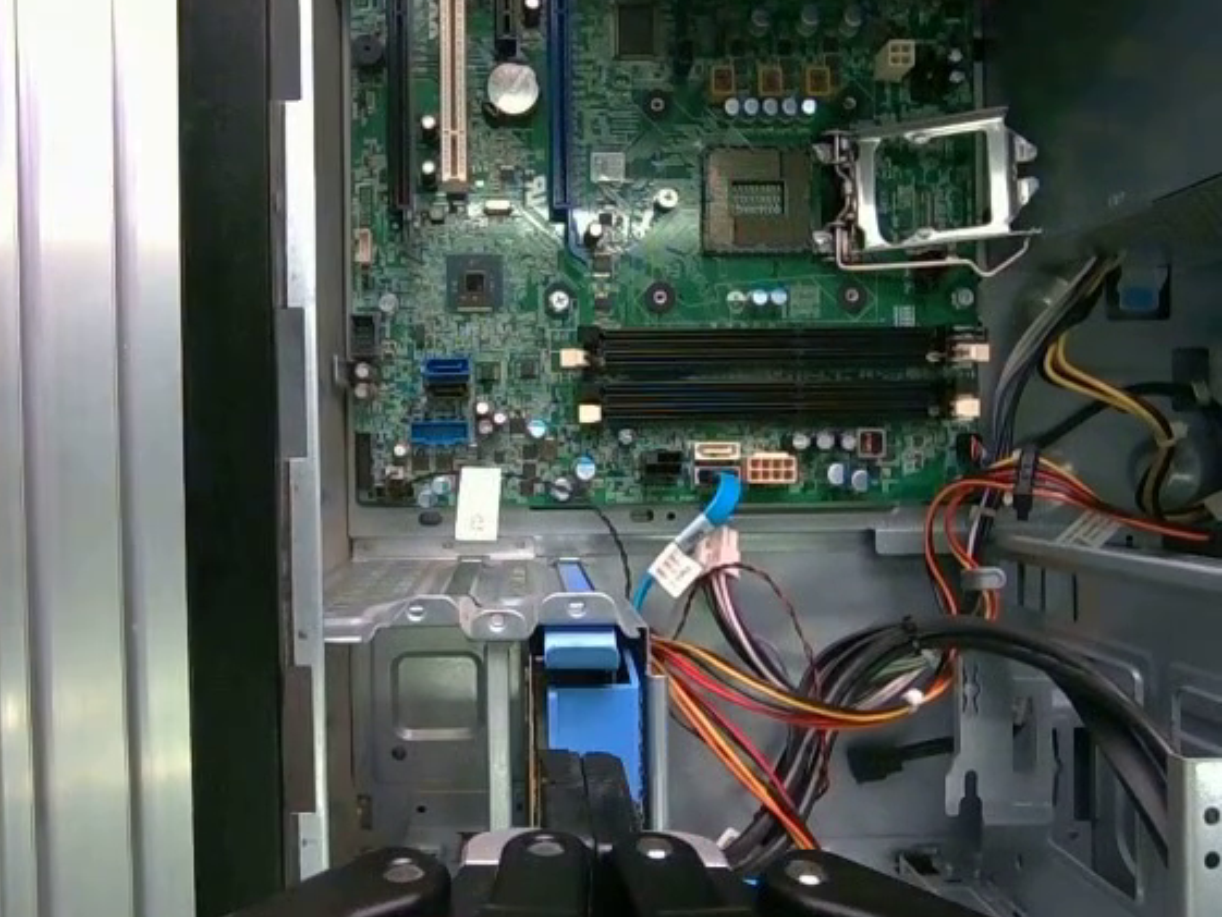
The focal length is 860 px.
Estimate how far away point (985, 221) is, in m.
0.315
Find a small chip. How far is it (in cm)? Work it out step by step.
Position in the image: (634, 33)
Opposite edges: (636, 3), (636, 57)
Span in pixels = 57 - 3 = 54 px
True span ≈ 2.1 cm
Distance from the camera = focal length * true span / span in pixels = 860 * 2.1 / 54 = 33.4 cm
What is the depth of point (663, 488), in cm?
33.4
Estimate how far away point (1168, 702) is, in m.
0.238
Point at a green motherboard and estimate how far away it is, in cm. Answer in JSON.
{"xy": [600, 306], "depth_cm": 33.2}
